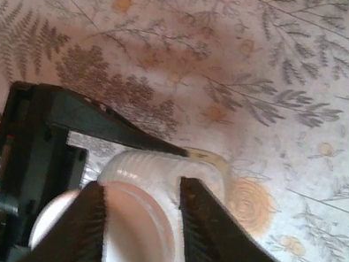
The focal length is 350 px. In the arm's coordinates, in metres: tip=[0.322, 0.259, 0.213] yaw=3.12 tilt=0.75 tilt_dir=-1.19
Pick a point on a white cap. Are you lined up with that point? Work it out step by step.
White cap: pixel (138, 219)
Going straight down, the gripper lands at: (227, 168)
Error right in the picture ≈ -0.005 m
Error up in the picture ≈ -0.007 m
Picture right, in the arm's axes = (cos(yaw), sin(yaw)) = (cos(3.12), sin(3.12)) = (-1.000, 0.022)
Picture up, in the arm's axes = (-sin(yaw), cos(yaw)) = (-0.022, -1.000)
Move = error right × picture right + error up × picture up = -0.005 × (-1.000, 0.022) + (-0.007) × (-0.022, -1.000) = (0.005, 0.007) m
Target = tip + move = (0.322, 0.259) + (0.005, 0.007) = (0.327, 0.266) m
Distance to move = √(0.005² + 0.007²) = 0.009 m
Lined up (within 0.02 m)? 0.009 < 0.02, so yes
